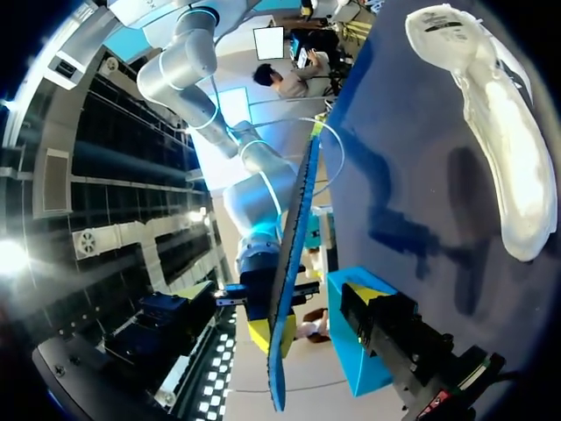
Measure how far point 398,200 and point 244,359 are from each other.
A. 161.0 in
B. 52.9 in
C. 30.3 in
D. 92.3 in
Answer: D
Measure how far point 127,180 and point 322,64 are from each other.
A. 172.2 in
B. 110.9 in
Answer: A
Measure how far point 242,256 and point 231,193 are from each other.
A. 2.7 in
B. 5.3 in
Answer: B
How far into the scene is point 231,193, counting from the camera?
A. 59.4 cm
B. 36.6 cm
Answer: B
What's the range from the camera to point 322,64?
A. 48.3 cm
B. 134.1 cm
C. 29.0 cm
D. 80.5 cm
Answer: B
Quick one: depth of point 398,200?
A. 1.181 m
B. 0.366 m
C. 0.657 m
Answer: B
